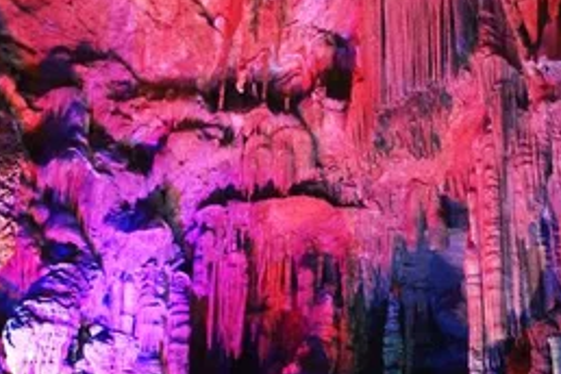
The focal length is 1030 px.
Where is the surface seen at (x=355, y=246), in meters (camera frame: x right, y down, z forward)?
(1.07, 0.85, 14.61)

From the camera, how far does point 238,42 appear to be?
45.4 feet

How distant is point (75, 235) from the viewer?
12988 mm

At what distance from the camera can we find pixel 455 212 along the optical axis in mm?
14553

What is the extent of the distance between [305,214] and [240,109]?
1712 millimetres

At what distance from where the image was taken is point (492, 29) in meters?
12.2

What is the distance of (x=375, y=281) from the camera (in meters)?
14.7

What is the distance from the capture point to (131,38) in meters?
13.8

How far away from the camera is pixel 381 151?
13853 millimetres

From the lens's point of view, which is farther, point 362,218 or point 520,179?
point 362,218

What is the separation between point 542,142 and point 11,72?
21.6ft

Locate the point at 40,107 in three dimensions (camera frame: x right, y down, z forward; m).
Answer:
(-2.99, -0.99, 13.23)

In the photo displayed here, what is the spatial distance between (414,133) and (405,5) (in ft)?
5.84

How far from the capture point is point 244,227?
1440cm

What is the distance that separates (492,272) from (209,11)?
508 centimetres

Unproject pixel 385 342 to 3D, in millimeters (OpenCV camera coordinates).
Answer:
(1532, 2258, 14856)

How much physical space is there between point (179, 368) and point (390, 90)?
15.0ft

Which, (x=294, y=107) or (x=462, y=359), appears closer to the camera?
(x=294, y=107)

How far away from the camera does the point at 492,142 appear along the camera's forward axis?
12.4 metres

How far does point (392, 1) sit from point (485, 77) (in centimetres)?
157
